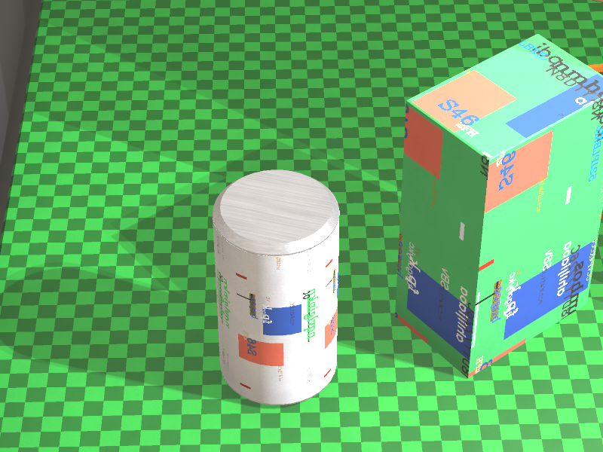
**what depth is the can seen at 277,285 at**
Its depth is about 84.3 cm.

**Find the depth of the point at 506,175.**
The depth is 83.4 cm.

**Camera-wise, the point at 397,179 or the box seen at 500,203, which is closer?**
The box seen at 500,203, by the look of it.

**Pick the farther one: the point at 133,117 or the point at 481,300.**
The point at 133,117.

